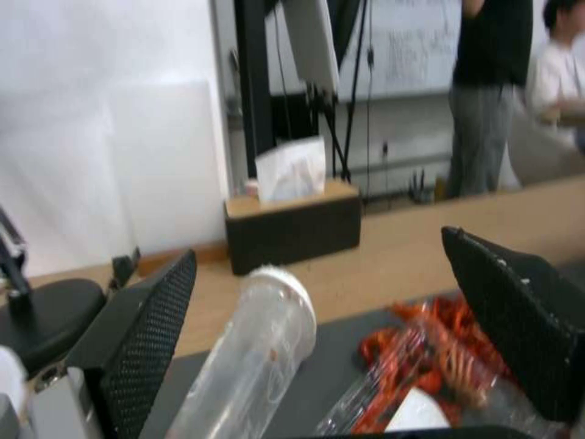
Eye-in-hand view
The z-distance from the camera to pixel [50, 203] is 49 cm.
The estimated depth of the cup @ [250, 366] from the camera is 24 cm.
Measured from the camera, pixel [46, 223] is 50 cm away.
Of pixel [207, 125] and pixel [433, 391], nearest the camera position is pixel [433, 391].
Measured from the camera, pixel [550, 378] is 7 cm away.
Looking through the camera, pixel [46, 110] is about 46 cm away.
